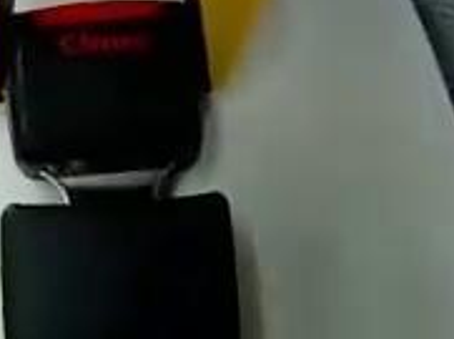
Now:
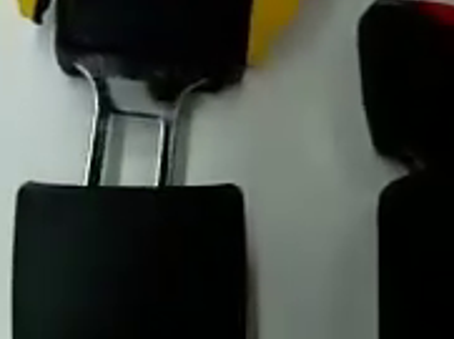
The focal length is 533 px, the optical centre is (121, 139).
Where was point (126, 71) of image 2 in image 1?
moved
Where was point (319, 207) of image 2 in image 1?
out of view
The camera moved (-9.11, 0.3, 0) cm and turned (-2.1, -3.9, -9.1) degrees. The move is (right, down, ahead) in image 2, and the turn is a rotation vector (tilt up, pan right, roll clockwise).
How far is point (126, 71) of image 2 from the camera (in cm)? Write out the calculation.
Match in image 1: it moved, so can't triangulate
Depth ~ 14.1 cm
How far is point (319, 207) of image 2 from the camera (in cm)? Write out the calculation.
Match in image 1: out of view, so can't triangulate
Depth ~ 14.1 cm
